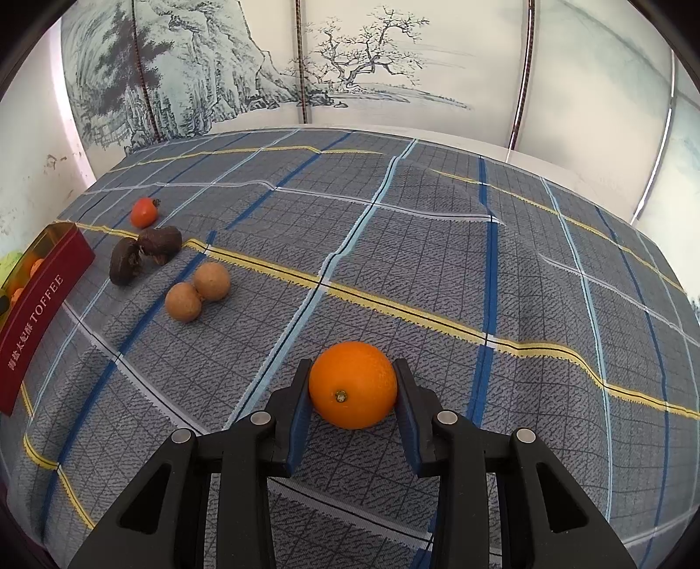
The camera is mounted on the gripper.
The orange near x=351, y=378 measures 0.033 meters across.
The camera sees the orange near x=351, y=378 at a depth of 0.092 meters.
